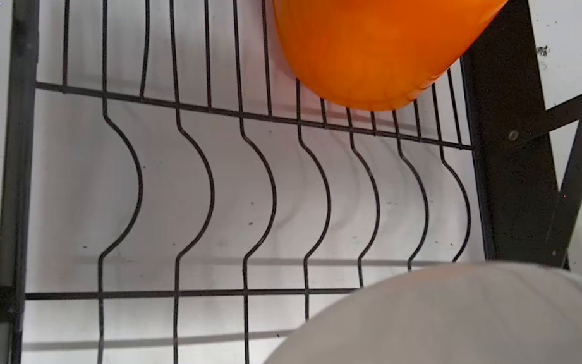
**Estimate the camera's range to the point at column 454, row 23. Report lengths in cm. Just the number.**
22.9

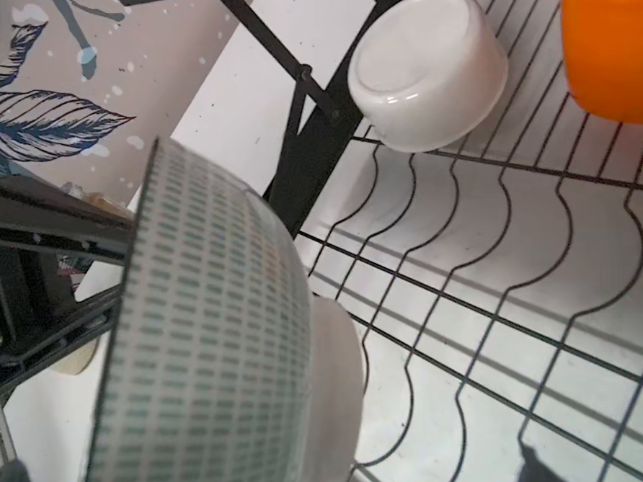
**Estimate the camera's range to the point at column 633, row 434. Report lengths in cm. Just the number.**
23.4

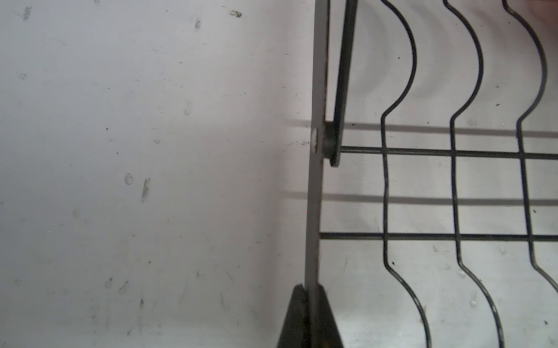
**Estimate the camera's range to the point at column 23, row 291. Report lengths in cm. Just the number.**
14.2

